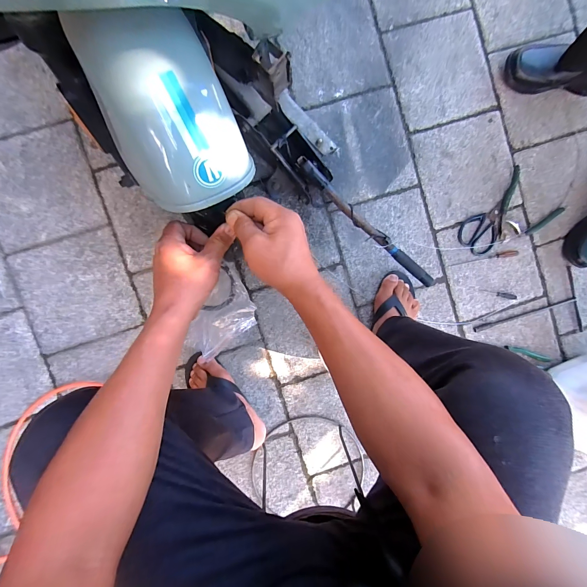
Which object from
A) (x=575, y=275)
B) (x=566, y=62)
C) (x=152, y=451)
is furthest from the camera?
(x=575, y=275)

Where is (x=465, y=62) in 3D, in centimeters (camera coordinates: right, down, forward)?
(42.5, -57.3, 75.4)

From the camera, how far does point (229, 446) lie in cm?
59.0

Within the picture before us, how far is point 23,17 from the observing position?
0.987 ft

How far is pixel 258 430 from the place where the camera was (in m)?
0.70

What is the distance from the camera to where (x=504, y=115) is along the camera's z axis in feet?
2.54

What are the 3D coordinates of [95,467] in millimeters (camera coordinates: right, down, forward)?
(-177, 156, 272)

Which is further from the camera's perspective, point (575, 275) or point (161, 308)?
point (575, 275)

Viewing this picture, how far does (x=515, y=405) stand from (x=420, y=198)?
61.5 cm

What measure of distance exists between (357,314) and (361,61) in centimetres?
62.3

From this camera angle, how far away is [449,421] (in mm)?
280

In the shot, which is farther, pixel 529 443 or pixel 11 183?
pixel 11 183

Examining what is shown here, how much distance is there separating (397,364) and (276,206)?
8.76 inches

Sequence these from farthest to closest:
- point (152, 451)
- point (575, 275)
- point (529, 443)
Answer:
point (575, 275) → point (152, 451) → point (529, 443)

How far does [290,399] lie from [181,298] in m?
0.52

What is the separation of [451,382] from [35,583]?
15.37 inches

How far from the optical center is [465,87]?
75.6 cm

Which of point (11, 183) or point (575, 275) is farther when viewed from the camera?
point (575, 275)

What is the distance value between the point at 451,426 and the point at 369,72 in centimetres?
81.4

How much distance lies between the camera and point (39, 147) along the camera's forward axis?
696mm

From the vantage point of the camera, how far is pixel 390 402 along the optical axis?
0.944ft

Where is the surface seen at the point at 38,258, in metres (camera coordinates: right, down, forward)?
(-0.595, -0.081, 0.711)

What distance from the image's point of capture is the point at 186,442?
43.8 cm
